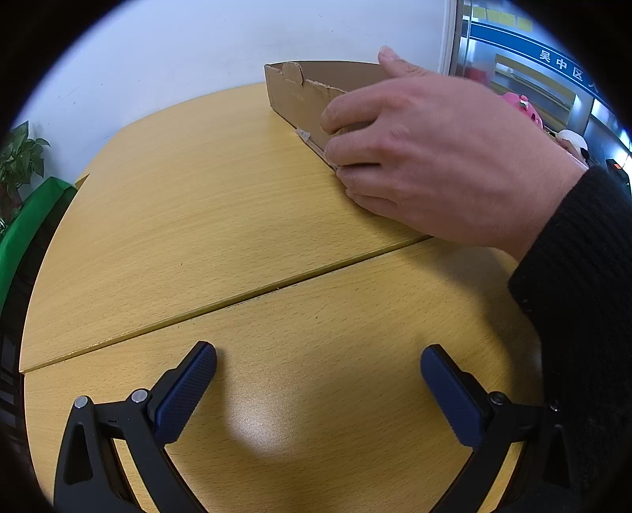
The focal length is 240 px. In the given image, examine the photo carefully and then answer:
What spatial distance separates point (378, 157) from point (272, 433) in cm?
14.0

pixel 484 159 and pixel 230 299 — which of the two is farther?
pixel 230 299

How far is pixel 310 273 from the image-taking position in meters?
0.14

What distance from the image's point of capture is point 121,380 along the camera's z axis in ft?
0.30

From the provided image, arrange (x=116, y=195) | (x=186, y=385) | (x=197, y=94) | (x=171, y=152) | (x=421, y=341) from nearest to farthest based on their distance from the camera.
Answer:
(x=186, y=385) < (x=421, y=341) < (x=116, y=195) < (x=171, y=152) < (x=197, y=94)

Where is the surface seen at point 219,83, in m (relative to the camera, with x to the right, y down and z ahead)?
(-0.311, -0.599, 0.544)

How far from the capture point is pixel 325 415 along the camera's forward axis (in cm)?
9.3

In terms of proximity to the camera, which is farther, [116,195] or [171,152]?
[171,152]

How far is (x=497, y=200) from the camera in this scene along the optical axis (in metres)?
0.08

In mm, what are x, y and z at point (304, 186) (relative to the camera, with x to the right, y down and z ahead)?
(-11, -70, 187)

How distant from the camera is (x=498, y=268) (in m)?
0.14

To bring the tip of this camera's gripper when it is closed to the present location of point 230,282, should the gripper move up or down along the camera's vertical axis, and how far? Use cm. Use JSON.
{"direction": "up", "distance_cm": 2.9}

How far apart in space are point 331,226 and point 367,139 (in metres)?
0.07

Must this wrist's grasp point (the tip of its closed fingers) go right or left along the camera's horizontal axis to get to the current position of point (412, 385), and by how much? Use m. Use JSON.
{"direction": "right", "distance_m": 0.045}

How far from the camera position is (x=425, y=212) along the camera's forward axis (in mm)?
112

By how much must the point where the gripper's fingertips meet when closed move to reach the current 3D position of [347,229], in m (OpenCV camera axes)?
(0.020, -0.064, 0.028)

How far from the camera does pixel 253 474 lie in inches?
2.96

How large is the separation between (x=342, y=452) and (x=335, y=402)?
2.4 centimetres

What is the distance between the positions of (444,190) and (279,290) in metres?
0.10

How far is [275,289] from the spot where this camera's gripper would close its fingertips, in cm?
3.5

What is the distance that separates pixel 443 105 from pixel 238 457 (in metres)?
0.17

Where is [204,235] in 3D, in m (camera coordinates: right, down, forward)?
(-0.079, -0.026, 0.155)

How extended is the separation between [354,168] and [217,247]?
0.328 ft

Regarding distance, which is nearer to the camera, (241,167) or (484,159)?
(484,159)

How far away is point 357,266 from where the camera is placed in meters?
0.14

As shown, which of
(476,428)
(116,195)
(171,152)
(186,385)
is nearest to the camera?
(476,428)

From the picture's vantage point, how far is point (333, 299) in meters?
0.13
